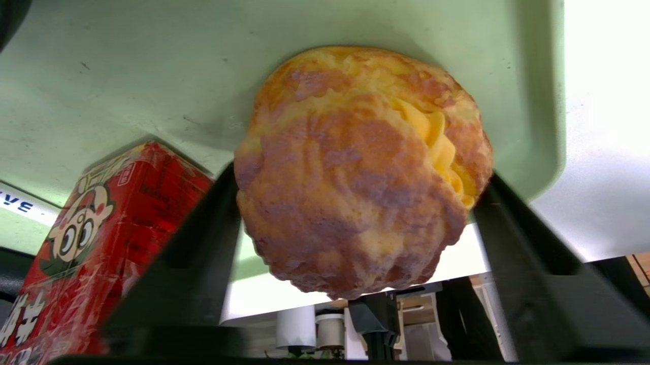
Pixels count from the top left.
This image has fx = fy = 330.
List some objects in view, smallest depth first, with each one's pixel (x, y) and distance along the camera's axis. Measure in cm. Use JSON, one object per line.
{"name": "light green tray", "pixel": [508, 54], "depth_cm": 9.6}
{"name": "red snack box", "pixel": [122, 211], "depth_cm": 10.1}

